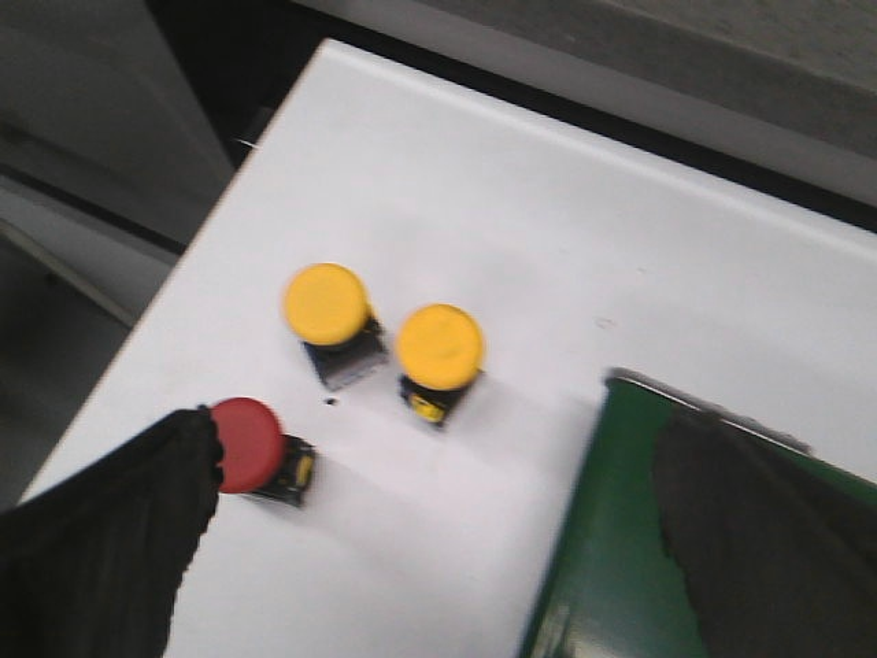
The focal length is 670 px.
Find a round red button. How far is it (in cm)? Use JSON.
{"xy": [248, 425], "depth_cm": 27.2}
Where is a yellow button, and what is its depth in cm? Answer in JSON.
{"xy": [440, 343], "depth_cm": 28.5}
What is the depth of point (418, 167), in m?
0.41
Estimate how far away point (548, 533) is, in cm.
32.1
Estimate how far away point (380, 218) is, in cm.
39.7
